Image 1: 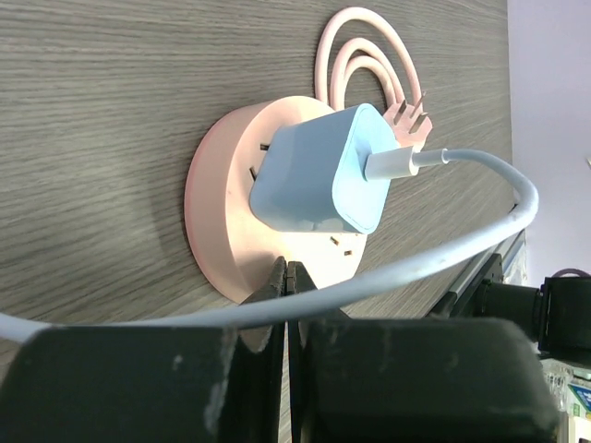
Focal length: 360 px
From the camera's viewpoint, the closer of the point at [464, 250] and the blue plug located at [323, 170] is the point at [464, 250].
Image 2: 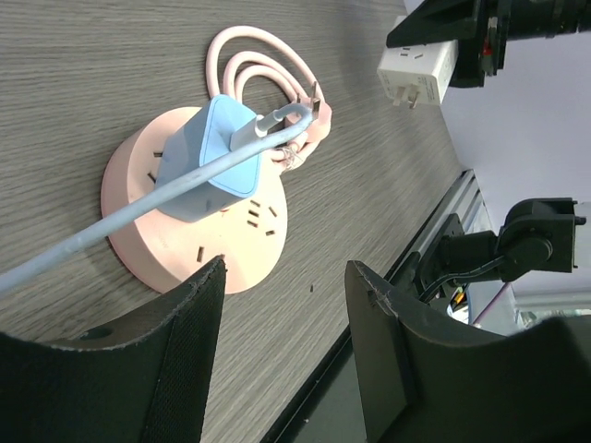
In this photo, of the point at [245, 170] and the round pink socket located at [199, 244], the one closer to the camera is the point at [245, 170].
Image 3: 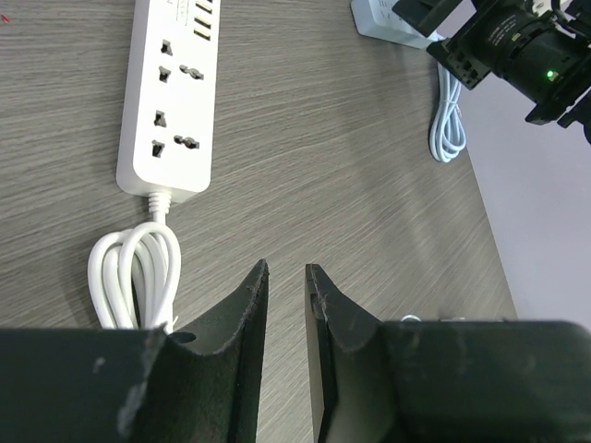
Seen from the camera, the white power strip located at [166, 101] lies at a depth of 22 centimeters.
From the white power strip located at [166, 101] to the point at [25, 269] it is 12 centimeters.
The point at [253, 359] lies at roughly 8 centimeters from the camera.
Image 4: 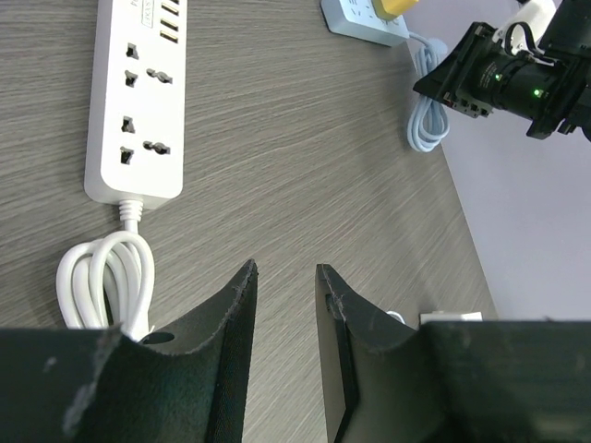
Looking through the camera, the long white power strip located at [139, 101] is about 22 centimeters away.
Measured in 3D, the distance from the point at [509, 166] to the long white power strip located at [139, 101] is 60 centimeters.
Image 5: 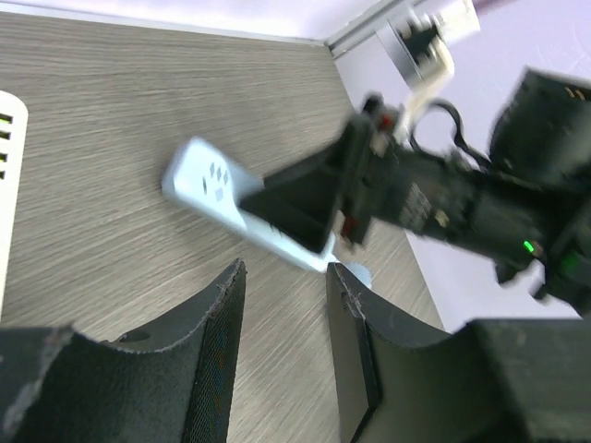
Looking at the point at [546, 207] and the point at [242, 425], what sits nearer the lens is the point at [546, 207].
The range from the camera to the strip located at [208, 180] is 27 centimeters.
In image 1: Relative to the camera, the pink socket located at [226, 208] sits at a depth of 13 centimeters.
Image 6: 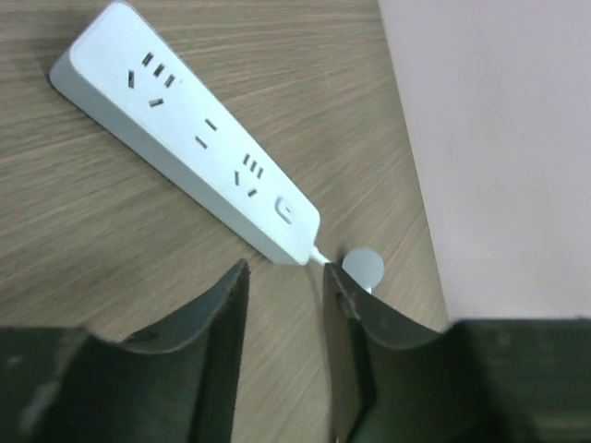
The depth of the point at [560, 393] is 3 centimeters.
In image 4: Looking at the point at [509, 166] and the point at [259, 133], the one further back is the point at [509, 166].
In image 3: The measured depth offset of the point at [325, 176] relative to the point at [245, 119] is 6 centimeters.
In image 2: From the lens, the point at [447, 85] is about 36 centimeters away.
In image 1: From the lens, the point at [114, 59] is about 13 centimeters away.
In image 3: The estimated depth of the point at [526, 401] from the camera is 3 centimeters.
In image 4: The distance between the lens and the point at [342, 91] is 44 centimeters.
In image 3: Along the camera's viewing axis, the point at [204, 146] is 24 centimeters out.
